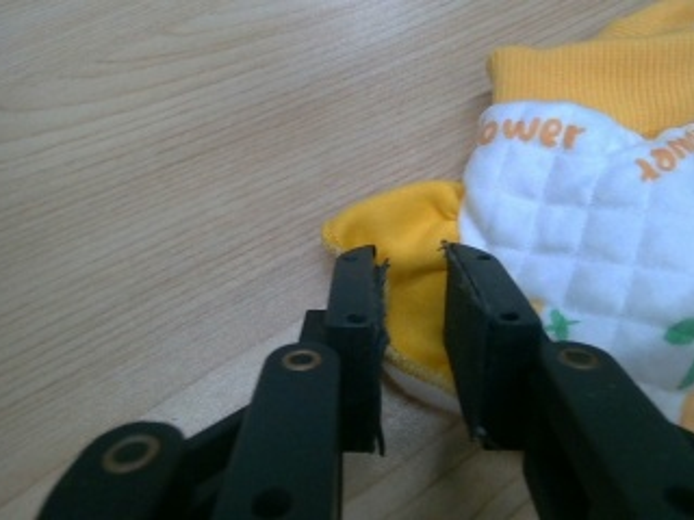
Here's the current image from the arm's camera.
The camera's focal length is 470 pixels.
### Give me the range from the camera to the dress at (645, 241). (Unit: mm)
about 94 mm

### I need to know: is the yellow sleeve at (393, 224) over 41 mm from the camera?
yes

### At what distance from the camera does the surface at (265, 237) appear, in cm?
about 12.1 cm

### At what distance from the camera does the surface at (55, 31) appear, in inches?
about 5.9 in

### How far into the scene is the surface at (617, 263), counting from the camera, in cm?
about 9.5 cm

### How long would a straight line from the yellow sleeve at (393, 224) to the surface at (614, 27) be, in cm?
about 10.9 cm

